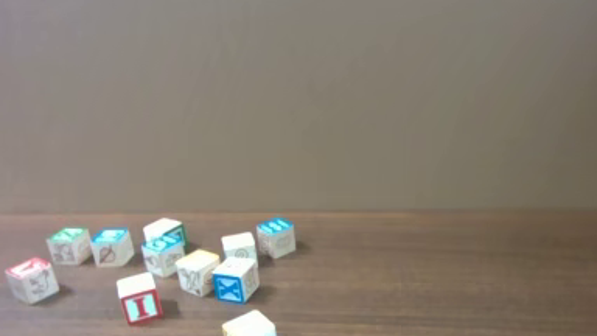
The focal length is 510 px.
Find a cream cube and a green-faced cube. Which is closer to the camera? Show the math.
Cream cube: at (198, 263), depth ≈ 47.2 cm
Green-faced cube: at (70, 251), depth ≈ 53.3 cm
Comparison: 47.2 < 53.3
Closer to the camera: cream cube
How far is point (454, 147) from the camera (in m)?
0.609
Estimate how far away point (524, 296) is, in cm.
45.4
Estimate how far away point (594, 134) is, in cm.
59.4
